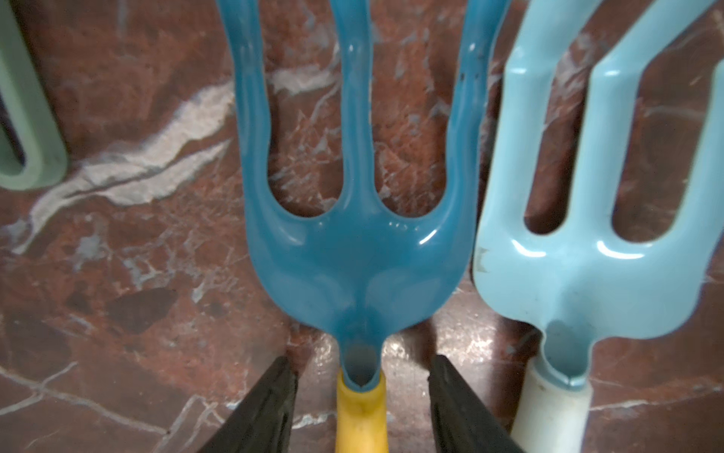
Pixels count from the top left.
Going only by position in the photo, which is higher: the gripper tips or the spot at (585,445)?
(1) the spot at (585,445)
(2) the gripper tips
2
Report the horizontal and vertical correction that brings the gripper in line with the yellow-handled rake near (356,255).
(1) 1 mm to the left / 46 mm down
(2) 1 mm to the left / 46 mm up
2
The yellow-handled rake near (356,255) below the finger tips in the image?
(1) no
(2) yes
1
